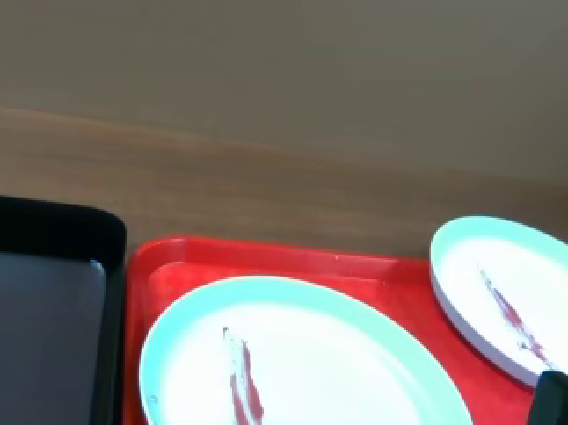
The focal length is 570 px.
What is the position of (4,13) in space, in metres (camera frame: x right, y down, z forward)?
(-0.263, -0.188, 0.513)

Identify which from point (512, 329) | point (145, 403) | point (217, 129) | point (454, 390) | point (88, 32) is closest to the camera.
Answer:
point (145, 403)

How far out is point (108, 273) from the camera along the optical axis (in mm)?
374

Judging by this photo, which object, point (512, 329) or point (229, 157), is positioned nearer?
point (512, 329)

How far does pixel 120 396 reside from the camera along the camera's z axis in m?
0.29

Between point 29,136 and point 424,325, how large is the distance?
1.266 ft

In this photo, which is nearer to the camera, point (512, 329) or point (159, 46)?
point (512, 329)

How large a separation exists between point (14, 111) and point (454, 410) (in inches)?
18.85

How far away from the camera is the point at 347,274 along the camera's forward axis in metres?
0.45

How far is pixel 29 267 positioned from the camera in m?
0.36

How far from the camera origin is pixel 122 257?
360mm

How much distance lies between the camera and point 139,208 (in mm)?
464

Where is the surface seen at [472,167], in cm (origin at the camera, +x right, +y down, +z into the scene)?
(23.8, -5.8, 74.5)

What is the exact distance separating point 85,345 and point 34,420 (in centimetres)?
5.6

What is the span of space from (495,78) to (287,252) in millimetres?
392

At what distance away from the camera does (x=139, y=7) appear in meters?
0.54

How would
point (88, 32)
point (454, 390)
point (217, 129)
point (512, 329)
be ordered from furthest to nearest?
point (217, 129)
point (88, 32)
point (512, 329)
point (454, 390)

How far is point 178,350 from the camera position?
12.96 inches

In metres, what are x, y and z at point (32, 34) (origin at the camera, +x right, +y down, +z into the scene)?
(-0.243, -0.172, 0.530)

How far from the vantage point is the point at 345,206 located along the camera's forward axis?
563 mm

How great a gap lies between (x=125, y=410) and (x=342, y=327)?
6.29 inches

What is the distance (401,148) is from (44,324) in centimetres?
49.2

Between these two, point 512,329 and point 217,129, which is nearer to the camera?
point 512,329
